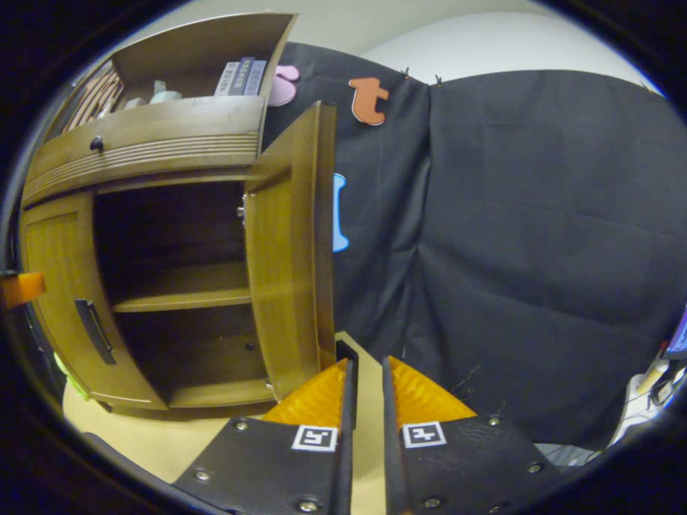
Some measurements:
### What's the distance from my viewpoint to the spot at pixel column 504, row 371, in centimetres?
It's 55.1 cm away.

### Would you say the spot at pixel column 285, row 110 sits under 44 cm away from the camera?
no

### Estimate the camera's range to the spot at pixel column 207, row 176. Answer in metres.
0.258 m.

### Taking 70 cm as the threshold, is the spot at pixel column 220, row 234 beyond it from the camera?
no

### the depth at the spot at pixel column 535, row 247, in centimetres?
Around 51.4 cm.

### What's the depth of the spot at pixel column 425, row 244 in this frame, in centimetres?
It's about 78.9 cm away.

